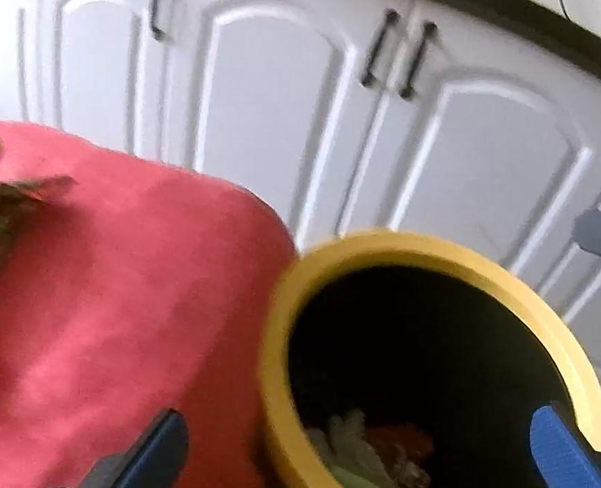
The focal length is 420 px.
(1) Which is closer: the spot at (429,100), the spot at (196,468)?
Solution: the spot at (196,468)
(2) Which is closer: the spot at (370,65), the spot at (448,337)?
Solution: the spot at (448,337)
(3) Which is closer: the spot at (3,167), the spot at (336,191)?
Solution: the spot at (3,167)
